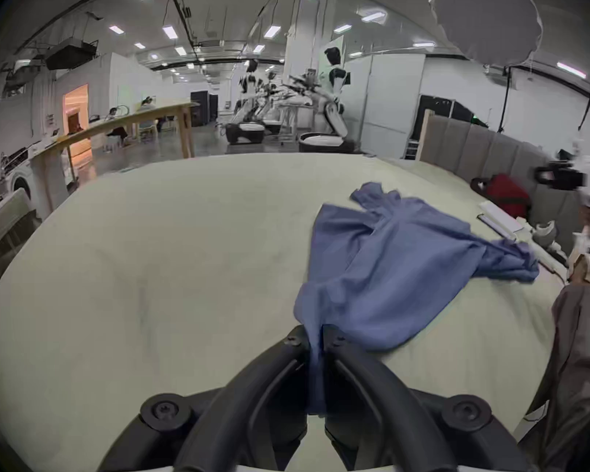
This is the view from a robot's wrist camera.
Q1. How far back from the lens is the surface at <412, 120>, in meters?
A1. around 2.231 meters

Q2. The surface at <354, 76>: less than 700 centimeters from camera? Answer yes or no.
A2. yes

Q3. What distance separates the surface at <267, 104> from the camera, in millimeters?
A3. around 4101 millimeters

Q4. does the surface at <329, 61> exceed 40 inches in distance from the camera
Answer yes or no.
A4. yes

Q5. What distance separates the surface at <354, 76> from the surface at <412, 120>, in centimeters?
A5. around 156.3 centimeters

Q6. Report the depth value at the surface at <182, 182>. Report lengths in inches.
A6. around 23.2 inches

